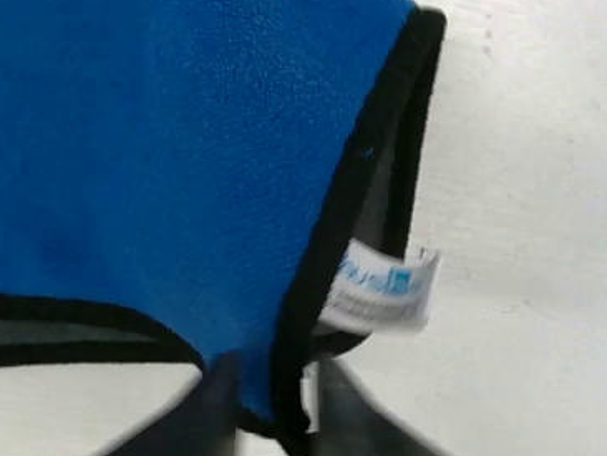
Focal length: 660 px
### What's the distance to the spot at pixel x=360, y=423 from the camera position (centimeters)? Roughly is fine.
approximately 10 cm

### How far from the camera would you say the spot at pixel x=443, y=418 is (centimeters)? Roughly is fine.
approximately 26 cm

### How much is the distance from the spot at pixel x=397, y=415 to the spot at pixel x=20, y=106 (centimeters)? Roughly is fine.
approximately 18 cm

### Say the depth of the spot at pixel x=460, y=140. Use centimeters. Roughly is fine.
approximately 23 cm

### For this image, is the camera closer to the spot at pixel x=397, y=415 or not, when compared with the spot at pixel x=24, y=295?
no

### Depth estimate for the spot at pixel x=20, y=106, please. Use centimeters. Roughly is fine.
approximately 20 cm

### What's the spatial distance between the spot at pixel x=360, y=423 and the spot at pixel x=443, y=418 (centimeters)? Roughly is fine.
approximately 18 cm

